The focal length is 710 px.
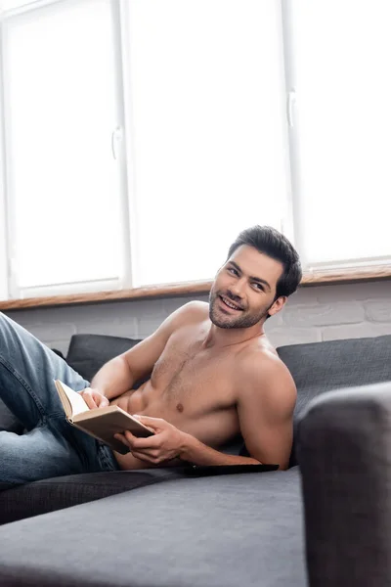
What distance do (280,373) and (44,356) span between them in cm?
73

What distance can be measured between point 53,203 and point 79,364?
109cm

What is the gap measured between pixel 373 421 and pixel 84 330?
2.39m

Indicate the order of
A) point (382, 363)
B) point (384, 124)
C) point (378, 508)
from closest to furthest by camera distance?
1. point (378, 508)
2. point (382, 363)
3. point (384, 124)

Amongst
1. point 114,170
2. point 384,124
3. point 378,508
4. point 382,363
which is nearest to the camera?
point 378,508

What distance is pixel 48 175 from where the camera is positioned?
3.22 meters

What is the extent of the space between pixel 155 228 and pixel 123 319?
39 cm

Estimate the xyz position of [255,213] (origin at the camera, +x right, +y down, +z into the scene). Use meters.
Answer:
(0.23, -0.30, 2.70)

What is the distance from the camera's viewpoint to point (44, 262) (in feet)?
10.5

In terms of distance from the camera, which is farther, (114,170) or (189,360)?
(114,170)

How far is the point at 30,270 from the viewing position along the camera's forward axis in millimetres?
3244

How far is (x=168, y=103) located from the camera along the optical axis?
115 inches

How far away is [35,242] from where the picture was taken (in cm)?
324

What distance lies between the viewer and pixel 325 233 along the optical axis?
2.53 meters

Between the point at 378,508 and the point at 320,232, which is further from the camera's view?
the point at 320,232

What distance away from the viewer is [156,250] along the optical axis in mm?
2898

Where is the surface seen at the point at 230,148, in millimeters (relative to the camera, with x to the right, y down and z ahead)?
(134, -561, 2762)

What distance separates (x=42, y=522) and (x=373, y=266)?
1586 mm

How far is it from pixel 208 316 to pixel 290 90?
3.23 ft

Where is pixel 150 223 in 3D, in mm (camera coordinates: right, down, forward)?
(-186, -286, 2926)

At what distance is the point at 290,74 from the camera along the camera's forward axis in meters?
2.61

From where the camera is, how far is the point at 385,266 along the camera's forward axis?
2.29 m

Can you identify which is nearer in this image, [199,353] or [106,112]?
[199,353]
